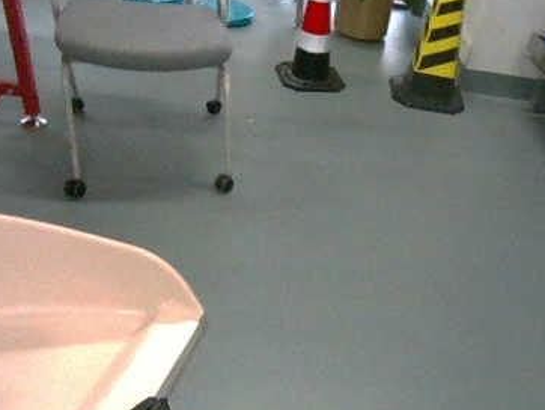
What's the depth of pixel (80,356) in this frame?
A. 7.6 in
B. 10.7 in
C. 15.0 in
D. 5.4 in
B
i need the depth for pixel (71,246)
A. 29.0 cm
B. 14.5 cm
A
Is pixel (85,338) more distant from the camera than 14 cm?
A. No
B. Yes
B
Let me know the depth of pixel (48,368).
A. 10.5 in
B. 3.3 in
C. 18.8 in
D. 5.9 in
A
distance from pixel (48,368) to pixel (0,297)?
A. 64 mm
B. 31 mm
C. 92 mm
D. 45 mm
D
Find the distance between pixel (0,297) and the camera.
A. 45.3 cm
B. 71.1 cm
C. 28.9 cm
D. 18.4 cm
C
